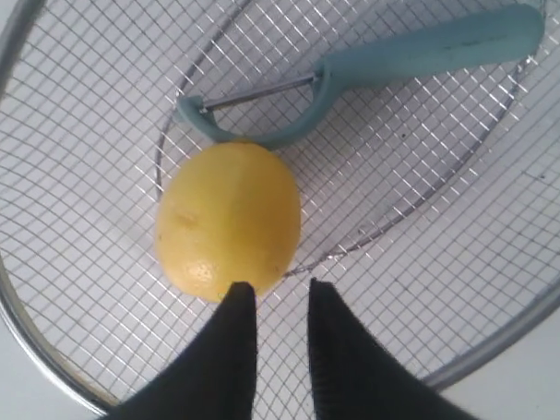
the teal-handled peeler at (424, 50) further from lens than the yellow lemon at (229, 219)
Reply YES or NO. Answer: YES
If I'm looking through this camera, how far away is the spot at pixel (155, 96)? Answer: approx. 7.9 in
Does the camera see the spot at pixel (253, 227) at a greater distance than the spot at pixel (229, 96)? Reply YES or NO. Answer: NO
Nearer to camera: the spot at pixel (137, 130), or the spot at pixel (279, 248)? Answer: the spot at pixel (279, 248)
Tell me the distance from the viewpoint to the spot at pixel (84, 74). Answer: approx. 7.4 in
